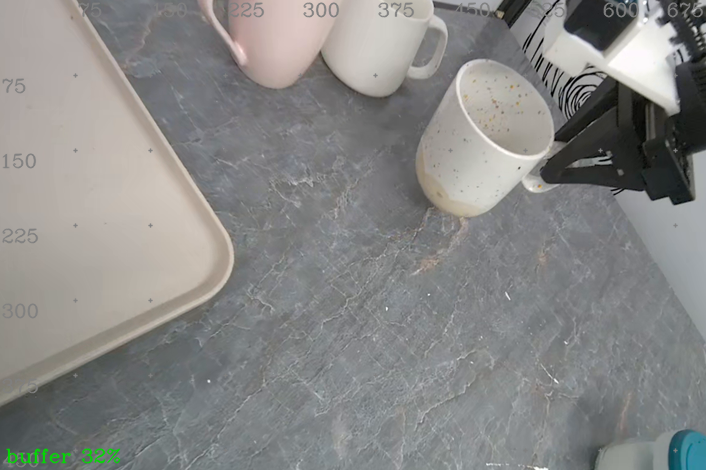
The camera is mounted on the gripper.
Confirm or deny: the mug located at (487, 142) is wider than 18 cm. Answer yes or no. No
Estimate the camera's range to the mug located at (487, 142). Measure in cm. 29.6 cm
